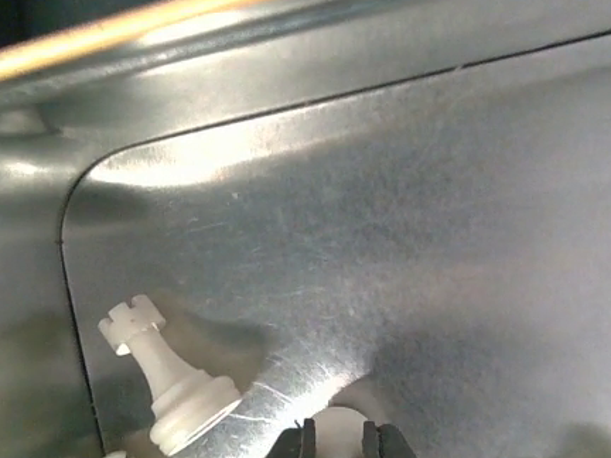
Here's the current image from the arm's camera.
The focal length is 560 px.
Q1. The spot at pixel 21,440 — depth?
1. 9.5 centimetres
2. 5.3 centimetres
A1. 1

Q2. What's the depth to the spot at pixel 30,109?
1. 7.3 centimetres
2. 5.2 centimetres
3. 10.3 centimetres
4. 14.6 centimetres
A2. 1

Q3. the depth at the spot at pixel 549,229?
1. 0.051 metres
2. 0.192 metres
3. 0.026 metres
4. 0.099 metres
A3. 4

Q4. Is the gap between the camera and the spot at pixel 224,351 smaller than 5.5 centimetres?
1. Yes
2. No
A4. 2

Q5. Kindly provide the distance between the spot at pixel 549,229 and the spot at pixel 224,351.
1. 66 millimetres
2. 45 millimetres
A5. 1

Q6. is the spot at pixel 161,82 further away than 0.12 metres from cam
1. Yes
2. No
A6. 2

